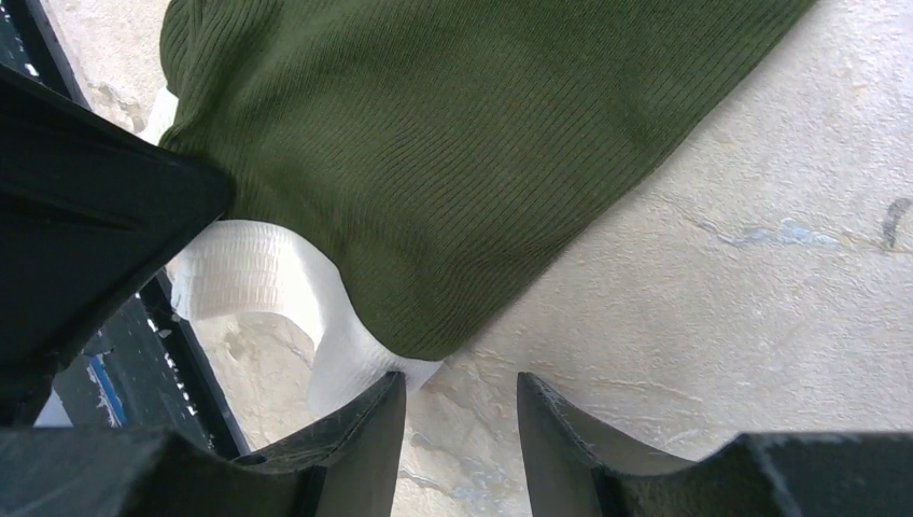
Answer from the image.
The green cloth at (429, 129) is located 8 centimeters from the end effector's fingertips.
